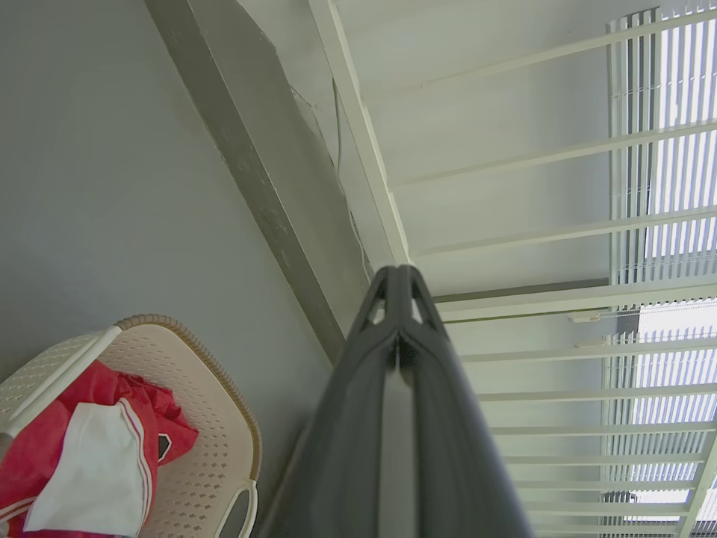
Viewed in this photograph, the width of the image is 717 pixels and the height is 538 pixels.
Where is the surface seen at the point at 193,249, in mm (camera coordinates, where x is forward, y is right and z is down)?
(617, -270, -32)

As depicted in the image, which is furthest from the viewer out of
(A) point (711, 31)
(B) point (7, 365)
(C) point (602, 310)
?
(C) point (602, 310)

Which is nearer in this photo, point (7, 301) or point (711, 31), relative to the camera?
point (7, 301)

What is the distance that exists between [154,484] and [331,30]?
2.451 ft

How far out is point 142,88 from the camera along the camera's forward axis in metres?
0.557

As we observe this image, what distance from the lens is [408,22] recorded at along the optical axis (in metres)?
0.732

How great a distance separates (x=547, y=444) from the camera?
4.038ft

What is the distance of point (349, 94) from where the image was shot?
2.321ft

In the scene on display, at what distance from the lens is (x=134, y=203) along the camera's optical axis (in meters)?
0.527

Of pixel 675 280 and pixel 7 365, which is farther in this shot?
pixel 675 280

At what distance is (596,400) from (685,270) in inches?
18.00

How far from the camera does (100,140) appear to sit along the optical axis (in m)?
0.488

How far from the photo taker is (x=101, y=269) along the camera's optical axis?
0.474 metres

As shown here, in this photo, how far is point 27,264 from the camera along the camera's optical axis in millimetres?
399

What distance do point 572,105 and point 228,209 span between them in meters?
0.827

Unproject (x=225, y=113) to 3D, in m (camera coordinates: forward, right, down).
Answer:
(0.653, -0.236, -0.277)

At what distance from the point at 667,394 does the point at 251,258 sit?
3.920 ft

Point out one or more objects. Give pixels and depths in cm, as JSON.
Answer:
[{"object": "laundry basket", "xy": [206, 418], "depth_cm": 50.4}]
